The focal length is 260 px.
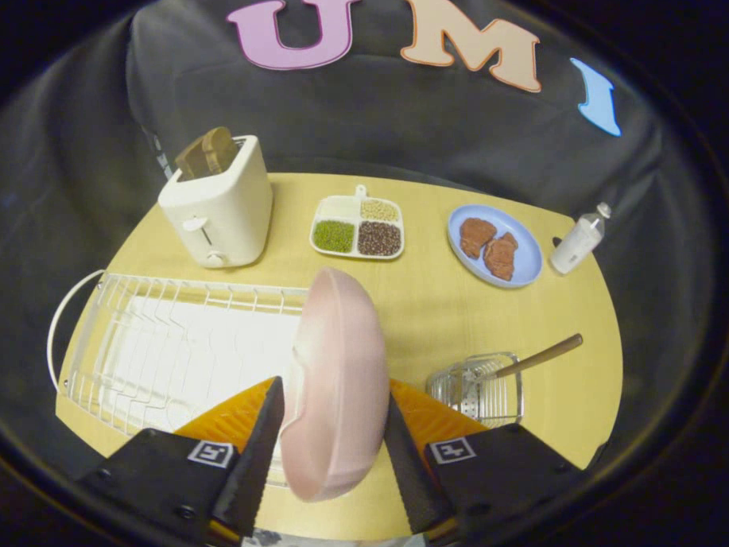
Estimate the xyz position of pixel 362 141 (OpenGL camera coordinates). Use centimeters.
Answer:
(0.4, 38.0, -57.5)

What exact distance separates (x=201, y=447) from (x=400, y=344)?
0.290 m

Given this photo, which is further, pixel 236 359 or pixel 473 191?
pixel 473 191

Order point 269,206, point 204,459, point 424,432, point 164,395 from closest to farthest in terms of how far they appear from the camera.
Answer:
point 204,459 < point 424,432 < point 164,395 < point 269,206

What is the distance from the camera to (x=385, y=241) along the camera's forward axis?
417 millimetres

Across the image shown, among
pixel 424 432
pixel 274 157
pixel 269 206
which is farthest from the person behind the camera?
pixel 274 157

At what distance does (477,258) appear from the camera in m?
0.415

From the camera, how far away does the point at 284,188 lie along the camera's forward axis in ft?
1.691

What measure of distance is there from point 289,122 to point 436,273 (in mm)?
533

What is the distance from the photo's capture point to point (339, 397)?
3.40 inches

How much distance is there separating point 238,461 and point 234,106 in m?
0.736

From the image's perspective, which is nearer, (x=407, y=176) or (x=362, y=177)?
(x=362, y=177)

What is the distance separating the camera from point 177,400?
0.745ft

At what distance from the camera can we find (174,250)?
391 mm

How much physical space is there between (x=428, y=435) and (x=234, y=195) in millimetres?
333

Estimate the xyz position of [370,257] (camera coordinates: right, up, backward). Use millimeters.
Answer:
(10, 28, -393)

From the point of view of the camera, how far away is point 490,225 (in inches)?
18.39

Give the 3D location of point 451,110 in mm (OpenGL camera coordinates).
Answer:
(218, 432, -467)

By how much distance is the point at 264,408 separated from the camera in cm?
9.6

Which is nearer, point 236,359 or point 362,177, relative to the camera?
point 236,359

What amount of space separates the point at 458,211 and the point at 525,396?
0.389 m

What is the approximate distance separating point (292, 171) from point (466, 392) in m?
0.710

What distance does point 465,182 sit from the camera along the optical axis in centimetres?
63.3
